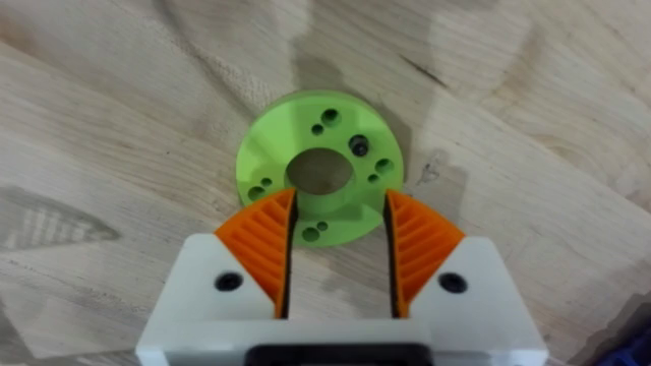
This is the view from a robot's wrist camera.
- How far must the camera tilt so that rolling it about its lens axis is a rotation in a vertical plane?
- 62 deg
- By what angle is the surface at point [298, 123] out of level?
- 2 deg
